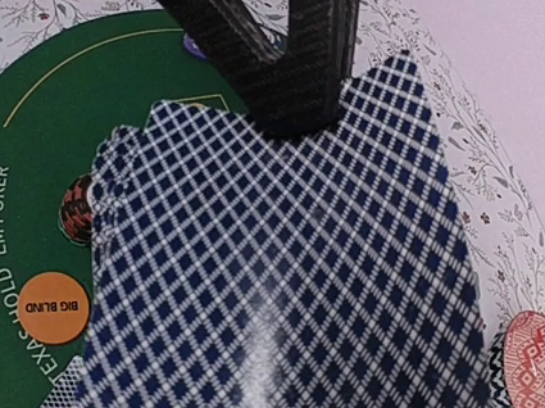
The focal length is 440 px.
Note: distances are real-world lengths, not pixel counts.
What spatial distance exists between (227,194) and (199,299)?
0.062 feet

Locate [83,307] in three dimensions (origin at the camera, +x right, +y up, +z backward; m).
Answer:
(-0.122, -0.066, -0.259)

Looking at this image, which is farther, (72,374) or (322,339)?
(72,374)

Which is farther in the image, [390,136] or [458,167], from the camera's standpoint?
[458,167]

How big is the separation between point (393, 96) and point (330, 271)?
0.123ft

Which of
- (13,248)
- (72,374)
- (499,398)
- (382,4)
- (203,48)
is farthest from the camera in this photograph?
(382,4)

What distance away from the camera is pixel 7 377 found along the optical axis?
0.719 feet

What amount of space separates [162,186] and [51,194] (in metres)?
0.256

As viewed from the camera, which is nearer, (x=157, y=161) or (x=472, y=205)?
(x=157, y=161)

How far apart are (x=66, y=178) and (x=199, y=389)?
28.2 cm

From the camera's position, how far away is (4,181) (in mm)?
276

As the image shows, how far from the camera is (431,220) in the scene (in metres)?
0.065

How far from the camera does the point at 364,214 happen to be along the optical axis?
0.070 meters

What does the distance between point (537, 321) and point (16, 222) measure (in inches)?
18.45

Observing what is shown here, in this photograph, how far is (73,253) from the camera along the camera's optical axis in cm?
27.5

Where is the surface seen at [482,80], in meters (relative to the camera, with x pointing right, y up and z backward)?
(0.329, 0.194, -0.611)

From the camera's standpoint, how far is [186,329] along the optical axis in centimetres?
6.3

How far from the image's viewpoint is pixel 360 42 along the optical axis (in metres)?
0.558

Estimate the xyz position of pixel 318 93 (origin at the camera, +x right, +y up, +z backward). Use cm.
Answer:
(0.9, 2.1, -8.2)

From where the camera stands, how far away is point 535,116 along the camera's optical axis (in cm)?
54.3

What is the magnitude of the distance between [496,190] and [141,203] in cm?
56.2

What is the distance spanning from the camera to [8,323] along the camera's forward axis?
0.235 meters

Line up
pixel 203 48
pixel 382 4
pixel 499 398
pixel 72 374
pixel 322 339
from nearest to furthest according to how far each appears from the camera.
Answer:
pixel 322 339
pixel 203 48
pixel 72 374
pixel 499 398
pixel 382 4
